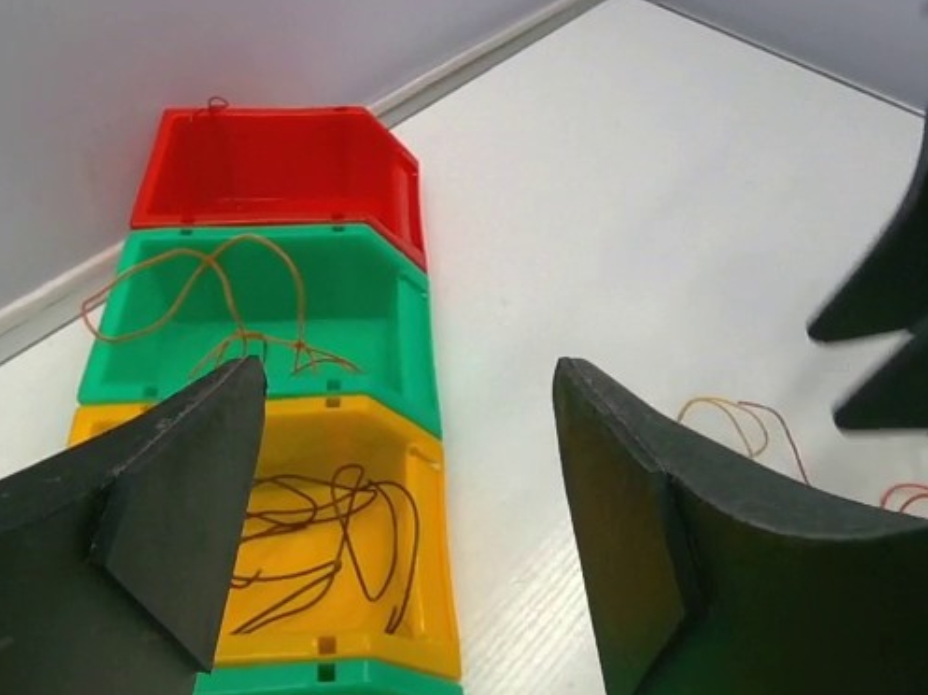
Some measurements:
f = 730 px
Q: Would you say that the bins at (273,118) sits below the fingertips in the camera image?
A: No.
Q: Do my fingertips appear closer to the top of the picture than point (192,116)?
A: No.
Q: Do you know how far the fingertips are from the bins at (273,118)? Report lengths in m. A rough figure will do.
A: About 0.40 m from the bins at (273,118).
